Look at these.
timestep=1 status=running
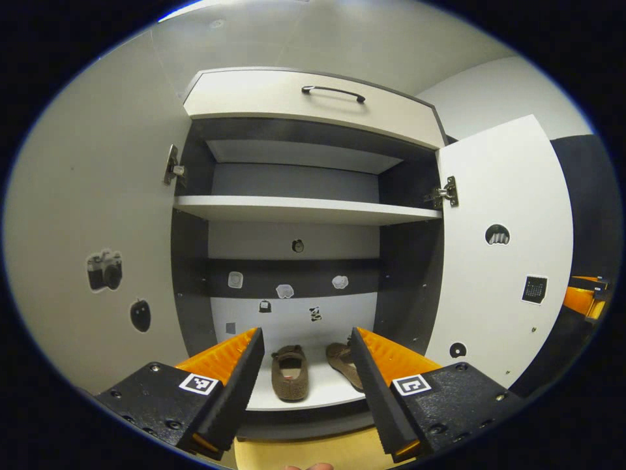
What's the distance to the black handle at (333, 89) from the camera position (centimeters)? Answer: Roughly 27.2 cm.
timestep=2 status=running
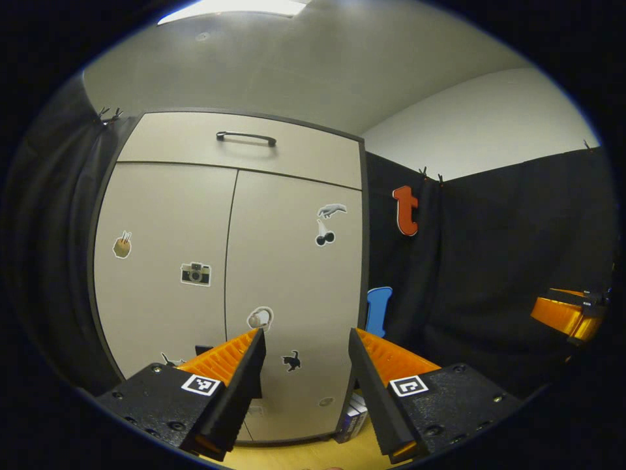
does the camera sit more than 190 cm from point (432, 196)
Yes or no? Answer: No.
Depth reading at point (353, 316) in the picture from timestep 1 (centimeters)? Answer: Roughly 57.3 cm.
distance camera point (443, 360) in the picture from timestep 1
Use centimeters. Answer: Roughly 26.5 cm.
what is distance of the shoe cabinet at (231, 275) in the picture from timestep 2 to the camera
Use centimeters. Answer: Roughly 32.3 cm.
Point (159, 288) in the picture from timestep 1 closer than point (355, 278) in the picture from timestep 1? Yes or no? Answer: Yes.
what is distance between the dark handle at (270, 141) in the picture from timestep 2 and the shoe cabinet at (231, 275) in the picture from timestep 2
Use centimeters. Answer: Roughly 30.9 cm.
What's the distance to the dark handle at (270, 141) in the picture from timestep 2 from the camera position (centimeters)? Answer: Roughly 39.0 cm.
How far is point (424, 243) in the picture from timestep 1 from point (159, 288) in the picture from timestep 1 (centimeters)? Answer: Roughly 46.8 cm.
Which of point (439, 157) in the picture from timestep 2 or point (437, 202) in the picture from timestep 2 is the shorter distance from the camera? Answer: Point (437, 202) in the picture from timestep 2.
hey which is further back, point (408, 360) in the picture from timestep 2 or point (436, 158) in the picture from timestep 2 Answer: Point (436, 158) in the picture from timestep 2.
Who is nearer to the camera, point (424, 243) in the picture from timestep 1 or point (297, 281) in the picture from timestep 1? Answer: Point (424, 243) in the picture from timestep 1.
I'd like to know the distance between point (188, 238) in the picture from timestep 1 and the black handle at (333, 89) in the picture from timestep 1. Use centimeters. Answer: Roughly 39.9 cm.
